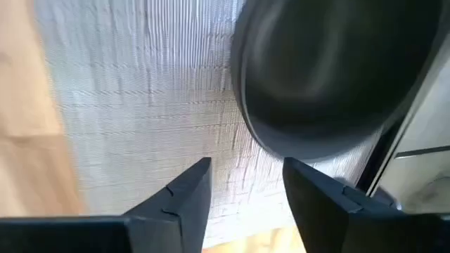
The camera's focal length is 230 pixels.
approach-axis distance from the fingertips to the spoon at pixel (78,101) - no spoon in view
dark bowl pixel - (330,78)
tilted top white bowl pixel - no tilted top white bowl in view
